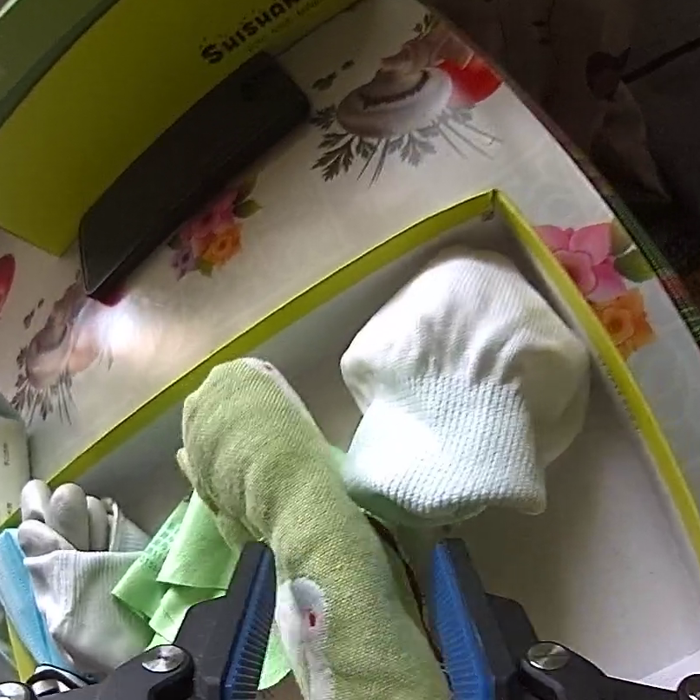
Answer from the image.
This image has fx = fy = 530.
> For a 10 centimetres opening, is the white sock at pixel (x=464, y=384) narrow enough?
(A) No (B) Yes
B
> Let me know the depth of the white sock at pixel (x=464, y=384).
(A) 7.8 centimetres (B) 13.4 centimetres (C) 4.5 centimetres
B
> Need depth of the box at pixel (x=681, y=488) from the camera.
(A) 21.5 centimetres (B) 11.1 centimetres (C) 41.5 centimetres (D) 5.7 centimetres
B
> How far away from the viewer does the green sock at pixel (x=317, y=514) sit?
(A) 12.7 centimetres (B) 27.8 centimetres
A
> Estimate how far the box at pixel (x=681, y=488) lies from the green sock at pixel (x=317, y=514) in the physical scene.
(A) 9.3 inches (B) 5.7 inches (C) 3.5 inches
C
